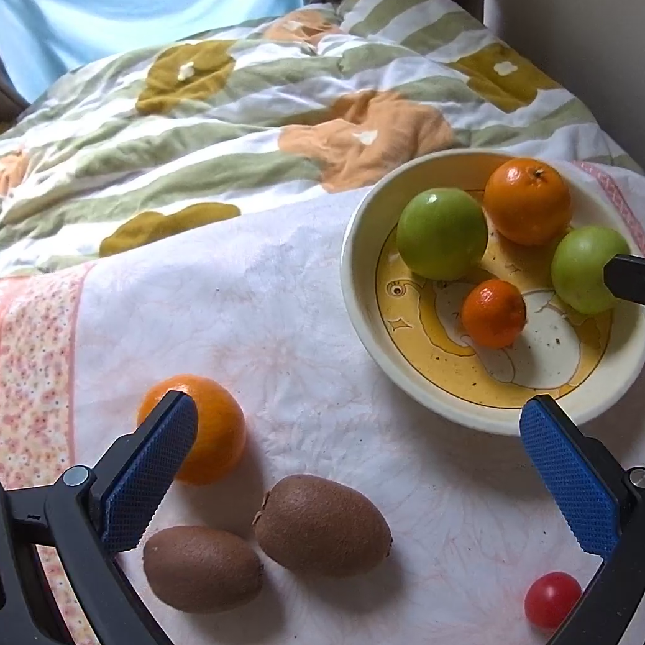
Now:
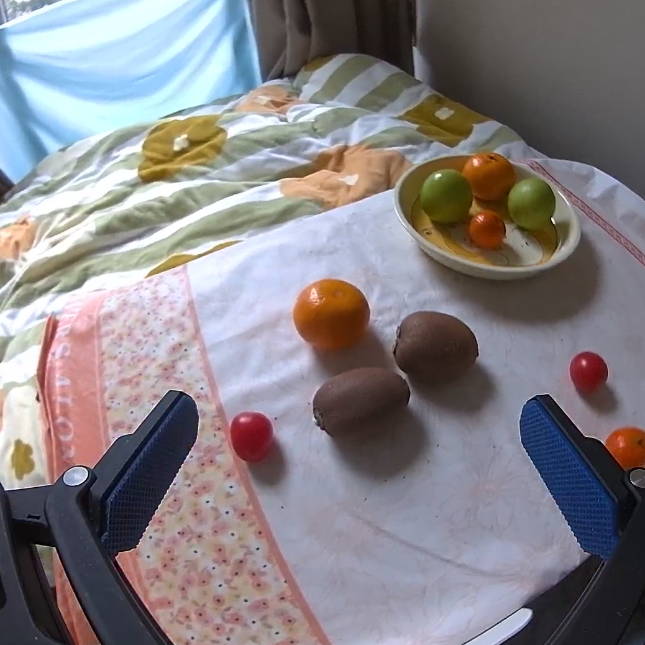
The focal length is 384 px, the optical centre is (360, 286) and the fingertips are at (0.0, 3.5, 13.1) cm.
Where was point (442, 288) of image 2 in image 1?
[387, 405]
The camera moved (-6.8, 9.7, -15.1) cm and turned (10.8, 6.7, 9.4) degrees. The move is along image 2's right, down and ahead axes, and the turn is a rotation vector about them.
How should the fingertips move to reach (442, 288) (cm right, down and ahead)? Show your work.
In image 1: (387, 405)
Lens distortion: small
Without the rotation = (387, 405) rotated by (-10.8, -6.7, -9.4) degrees = (369, 486)
Disparity in y = 486 - 288 = 198 px
Pixels from centre = 486 - 286 = 200 px
Depth = (focal length * move down - pixels from centre * move ahead) / disparity = (384 * 9.7 - 200 * (-15.1)) / 198 = (3724.8 - (-3020)) / 198 = 6744.8 / 198 = 34.1 cm
Right of the camera = (x - centre x) * depth / focal length = (442 - 360) * 34.1 / 384 = 7.3 cm
Down from the camera = (y - centre y) * depth / focal length = (288 - 286) * 34.1 / 384 = 0.2 cm
Offset = (right, down, depth) - fingertips = (7.3, 0.2, 34.1) - (0.0, 3.5, 13.1) = (7.3, -3.3, 21.0) cm
If I closed now, would that point be between the fingertips? no
